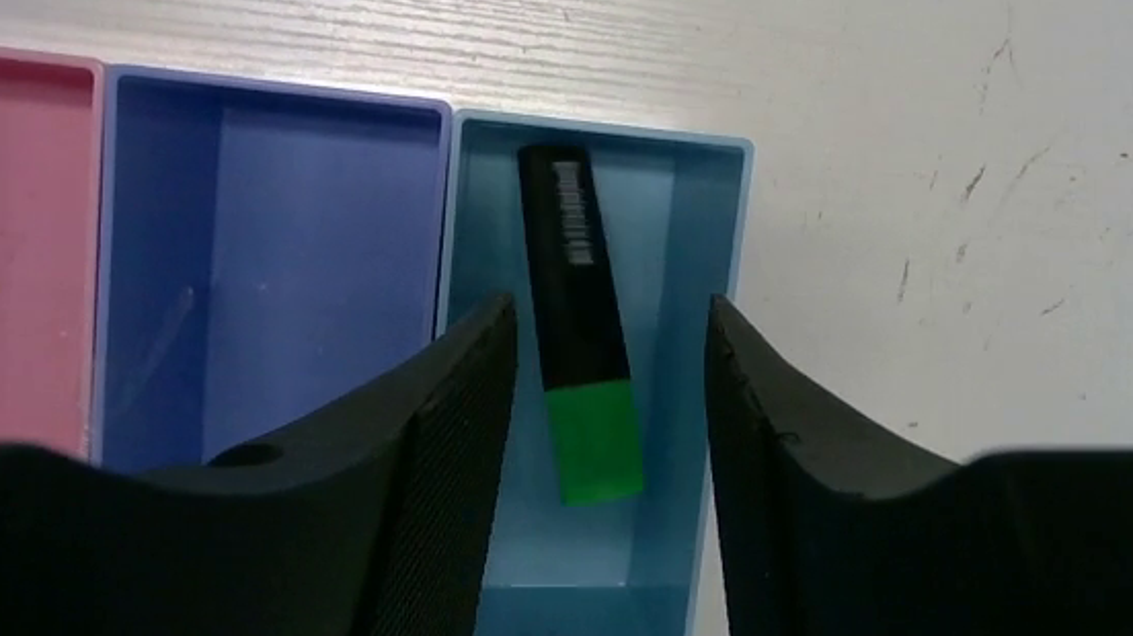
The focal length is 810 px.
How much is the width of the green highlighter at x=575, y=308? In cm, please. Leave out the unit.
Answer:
2.6
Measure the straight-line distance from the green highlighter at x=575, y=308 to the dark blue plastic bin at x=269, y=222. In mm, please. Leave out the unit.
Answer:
97
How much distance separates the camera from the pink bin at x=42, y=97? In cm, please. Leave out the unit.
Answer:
22.9
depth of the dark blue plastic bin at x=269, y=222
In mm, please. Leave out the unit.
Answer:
245
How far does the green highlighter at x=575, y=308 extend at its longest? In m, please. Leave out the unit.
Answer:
0.111
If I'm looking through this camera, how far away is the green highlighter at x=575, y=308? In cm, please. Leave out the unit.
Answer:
24.9
